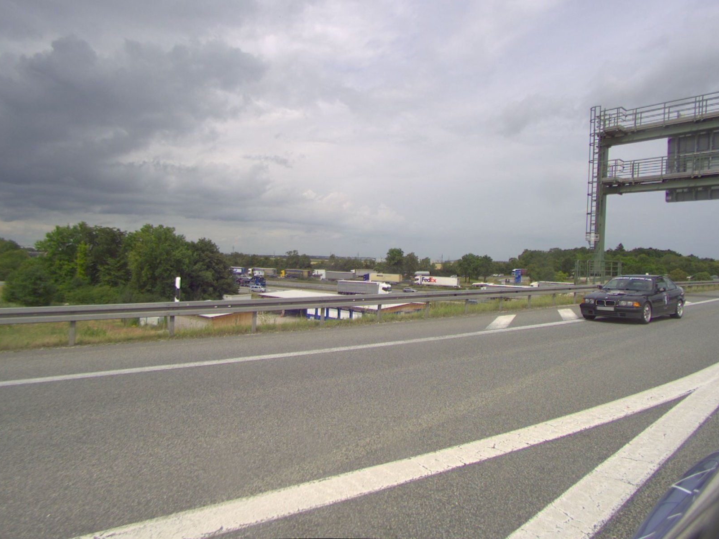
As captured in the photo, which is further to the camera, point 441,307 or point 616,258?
point 616,258

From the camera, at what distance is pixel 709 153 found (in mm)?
25057

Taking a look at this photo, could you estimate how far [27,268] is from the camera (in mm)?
73897

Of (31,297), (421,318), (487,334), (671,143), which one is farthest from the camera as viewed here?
(31,297)

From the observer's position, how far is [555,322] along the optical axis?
12.6m

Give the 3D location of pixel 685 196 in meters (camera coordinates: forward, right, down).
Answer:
(26.32, 18.19, -3.92)

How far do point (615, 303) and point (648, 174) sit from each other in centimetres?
1715

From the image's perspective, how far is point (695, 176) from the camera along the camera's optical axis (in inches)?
990

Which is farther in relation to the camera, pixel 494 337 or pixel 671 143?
pixel 671 143

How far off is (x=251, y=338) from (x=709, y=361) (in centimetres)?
802

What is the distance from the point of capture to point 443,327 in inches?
449

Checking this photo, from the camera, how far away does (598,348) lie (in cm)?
847

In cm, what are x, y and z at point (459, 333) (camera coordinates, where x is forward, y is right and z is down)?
(1021, 223, 139)

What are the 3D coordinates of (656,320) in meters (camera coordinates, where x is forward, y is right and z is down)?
(13.43, 8.45, 1.40)

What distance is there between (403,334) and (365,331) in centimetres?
97

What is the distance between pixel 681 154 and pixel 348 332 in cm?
2527

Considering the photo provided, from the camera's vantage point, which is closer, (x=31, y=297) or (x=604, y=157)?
(x=604, y=157)

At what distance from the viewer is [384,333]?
10.2 m

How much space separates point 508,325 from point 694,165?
21.2m

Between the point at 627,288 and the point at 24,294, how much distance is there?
88.6 m

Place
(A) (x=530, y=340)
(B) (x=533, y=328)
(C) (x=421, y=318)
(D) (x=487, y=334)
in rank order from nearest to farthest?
(A) (x=530, y=340), (D) (x=487, y=334), (B) (x=533, y=328), (C) (x=421, y=318)

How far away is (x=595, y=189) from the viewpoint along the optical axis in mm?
27566

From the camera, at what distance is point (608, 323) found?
493 inches
